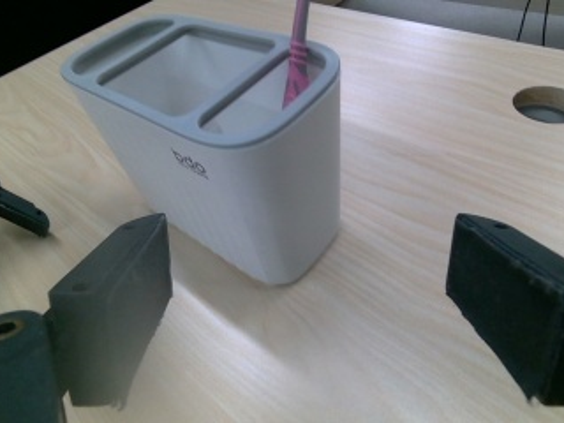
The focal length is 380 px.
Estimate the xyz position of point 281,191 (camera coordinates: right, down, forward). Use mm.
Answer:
(0, -9, 166)

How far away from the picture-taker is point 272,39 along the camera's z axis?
18.7 cm

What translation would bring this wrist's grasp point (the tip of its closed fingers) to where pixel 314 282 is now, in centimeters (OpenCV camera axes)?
(1.2, 3.6, 11.4)

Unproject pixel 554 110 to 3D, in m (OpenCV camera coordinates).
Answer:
(0.226, -0.084, 0.319)

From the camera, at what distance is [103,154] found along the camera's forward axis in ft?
1.116

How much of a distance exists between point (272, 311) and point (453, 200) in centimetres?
13.9

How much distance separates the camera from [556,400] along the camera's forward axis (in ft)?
0.227

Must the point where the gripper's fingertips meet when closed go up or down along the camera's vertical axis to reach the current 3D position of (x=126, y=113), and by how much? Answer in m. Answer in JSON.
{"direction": "up", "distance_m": 0.051}

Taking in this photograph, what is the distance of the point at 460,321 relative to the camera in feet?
0.655

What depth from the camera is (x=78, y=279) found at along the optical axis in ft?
0.220

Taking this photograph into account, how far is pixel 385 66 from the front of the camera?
371mm

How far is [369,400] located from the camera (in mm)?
181

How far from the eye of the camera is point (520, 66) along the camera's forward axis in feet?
1.116

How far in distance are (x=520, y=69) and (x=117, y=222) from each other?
362 mm

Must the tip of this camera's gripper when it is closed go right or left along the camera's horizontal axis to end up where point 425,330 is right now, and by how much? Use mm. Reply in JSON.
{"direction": "right", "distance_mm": 67}

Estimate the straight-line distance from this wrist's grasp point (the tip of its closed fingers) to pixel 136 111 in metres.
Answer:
0.101

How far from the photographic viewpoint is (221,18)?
1.655ft

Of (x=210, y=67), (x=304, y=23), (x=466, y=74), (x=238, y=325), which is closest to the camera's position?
(x=304, y=23)

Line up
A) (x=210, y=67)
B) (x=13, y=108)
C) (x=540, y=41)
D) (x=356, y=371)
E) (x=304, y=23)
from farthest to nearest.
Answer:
(x=540, y=41) → (x=13, y=108) → (x=210, y=67) → (x=356, y=371) → (x=304, y=23)

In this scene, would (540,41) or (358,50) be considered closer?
(358,50)

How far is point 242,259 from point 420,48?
0.977 ft

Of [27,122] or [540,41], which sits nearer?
[27,122]

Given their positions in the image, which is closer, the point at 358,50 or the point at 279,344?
the point at 279,344

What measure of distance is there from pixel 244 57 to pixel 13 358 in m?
0.190

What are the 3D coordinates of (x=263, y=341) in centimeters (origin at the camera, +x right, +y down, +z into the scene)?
(-1.0, 7.0, 20.7)

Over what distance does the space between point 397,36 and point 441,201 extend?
23.7cm

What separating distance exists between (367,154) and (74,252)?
22.5 cm
